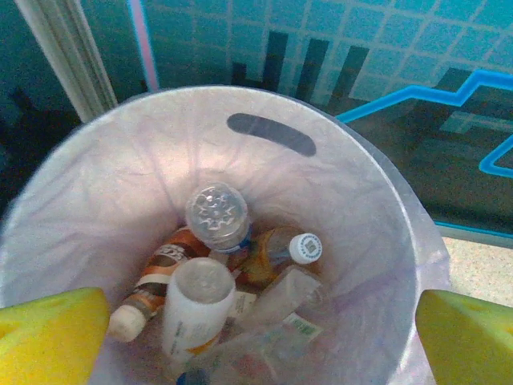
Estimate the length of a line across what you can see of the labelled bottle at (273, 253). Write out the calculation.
True span ≈ 5.1 cm
Endpoints: (263, 233), (283, 270)
Span in the image = √((283 − 263)² + (270 − 233)²) = 42 px
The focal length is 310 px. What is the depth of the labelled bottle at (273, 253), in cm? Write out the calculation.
Depth = focal length × true span ÷ span in the image = 310 × 5.1 ÷ 42 = 37.6 cm
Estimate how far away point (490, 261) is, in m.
0.541
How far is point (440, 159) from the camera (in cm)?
44.9
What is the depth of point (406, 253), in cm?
20.8
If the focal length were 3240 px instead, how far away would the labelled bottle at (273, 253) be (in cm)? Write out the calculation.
Depth = focal length × true span ÷ span in the image = 3240 × 5.1 ÷ 42 = 393.4 cm
